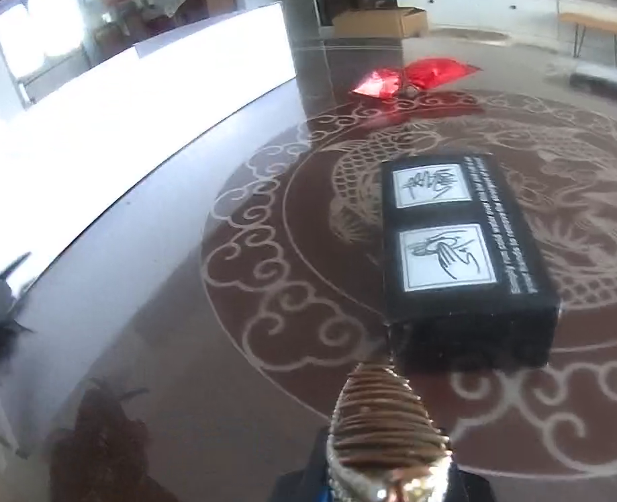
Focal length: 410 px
<question>How far is the spot at pixel (450, 187) from me, looking through this camera?</question>
<answer>17.0 cm.</answer>
<question>How far is the spot at pixel (74, 320) from me, looking through this camera?</question>
<answer>23.2 cm.</answer>
<question>How far is the spot at pixel (229, 176) from me, looking through this camera?</question>
<answer>30.9 cm.</answer>
<question>How far is the spot at pixel (218, 48) from me, looking through this camera?</question>
<answer>38.6 cm.</answer>
